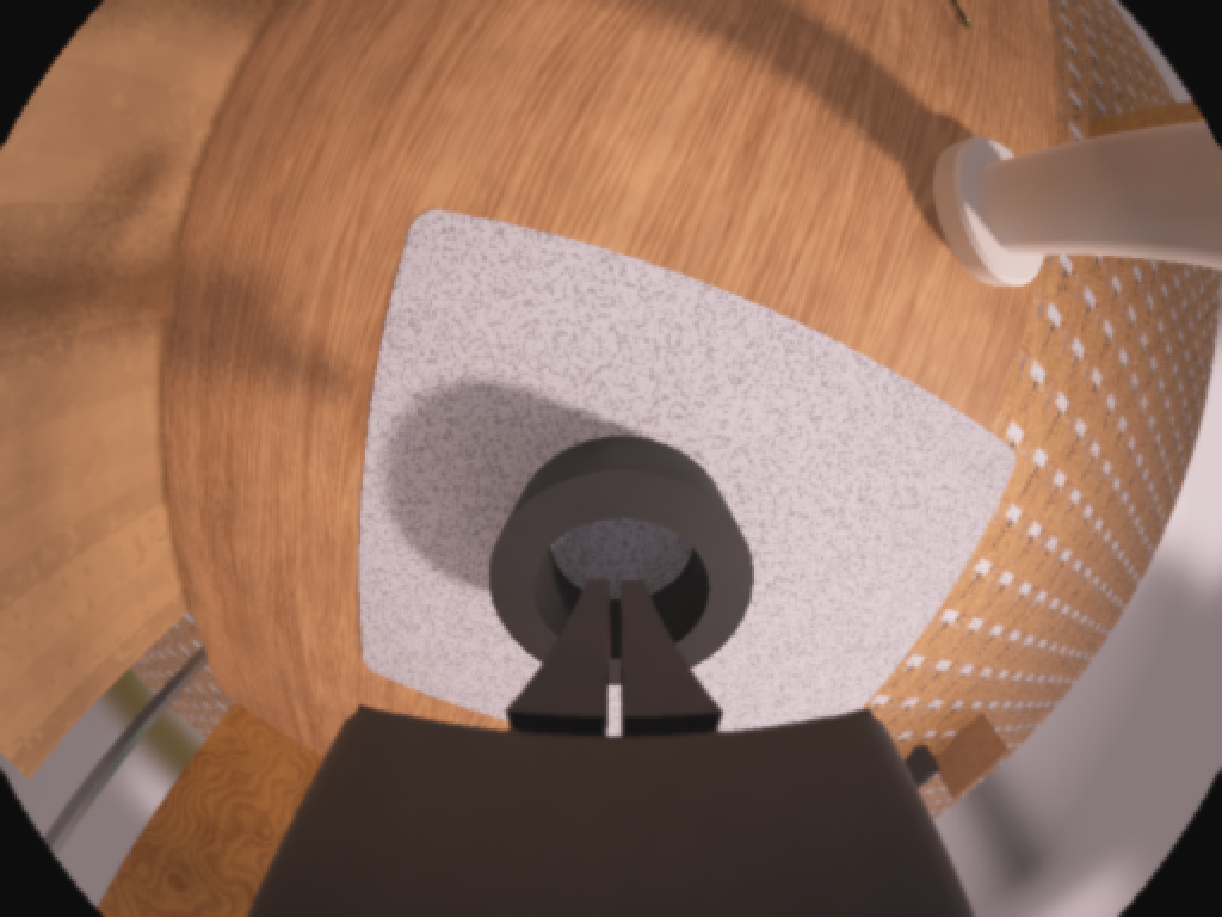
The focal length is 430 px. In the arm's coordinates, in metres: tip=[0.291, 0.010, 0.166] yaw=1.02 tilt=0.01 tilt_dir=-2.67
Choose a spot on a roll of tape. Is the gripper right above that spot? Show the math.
Roll of tape: pixel (636, 493)
Where the gripper would land: (618, 486)
Error right in the picture ≈ 0.007 m
Error up in the picture ≈ 0.017 m
Picture right, in the arm's axes = (cos(yaw), sin(yaw)) = (cos(1.02), sin(1.02)) = (0.523, 0.852)
Picture up, in the arm's axes = (-sin(yaw), cos(yaw)) = (-0.852, 0.523)
Move = error right * picture right + error up * picture up = 0.007 * (0.523, 0.852) + 0.017 * (-0.852, 0.523) = (-0.011, 0.015) m
Target = tip + move = (0.291, 0.010) + (-0.011, 0.015) = (0.280, 0.025) m
Length of the move = sqrt((-0.011)^2 + 0.015^2) = 0.019 m
Lined up (within 0.02 m)? 0.019 < 0.02, so yes
